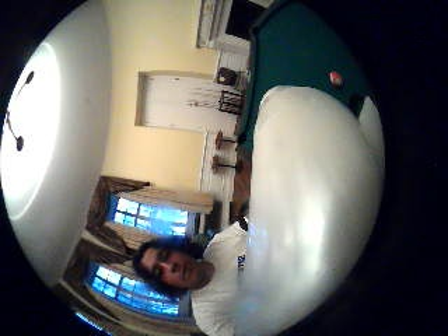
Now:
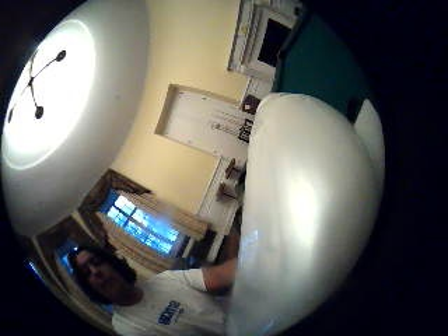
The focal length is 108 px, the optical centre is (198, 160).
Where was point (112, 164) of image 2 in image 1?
[102, 169]
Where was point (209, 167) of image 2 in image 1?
[197, 144]
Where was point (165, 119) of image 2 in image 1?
[142, 108]
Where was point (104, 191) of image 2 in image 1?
[104, 199]
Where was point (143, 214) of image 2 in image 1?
[149, 208]
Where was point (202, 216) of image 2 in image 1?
[204, 191]
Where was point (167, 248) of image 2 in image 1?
[181, 231]
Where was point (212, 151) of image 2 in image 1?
[196, 129]
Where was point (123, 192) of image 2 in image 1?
[123, 193]
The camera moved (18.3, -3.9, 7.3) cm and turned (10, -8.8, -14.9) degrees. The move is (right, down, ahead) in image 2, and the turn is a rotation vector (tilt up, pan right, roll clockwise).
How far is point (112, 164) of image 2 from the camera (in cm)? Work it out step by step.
In image 1: (102, 169)
Lens distortion: too large to triangulate
Depth: about 280.5 cm
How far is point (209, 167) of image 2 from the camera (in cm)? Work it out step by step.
In image 1: (197, 144)
Lens distortion: small
Without the rotation = (197, 144) rotated by (-10, 8.8, 14.9) degrees = (215, 165)
Parallax in x = 215 - 209 = 6 px, too small to triangulate
Depth: about 253.3 cm
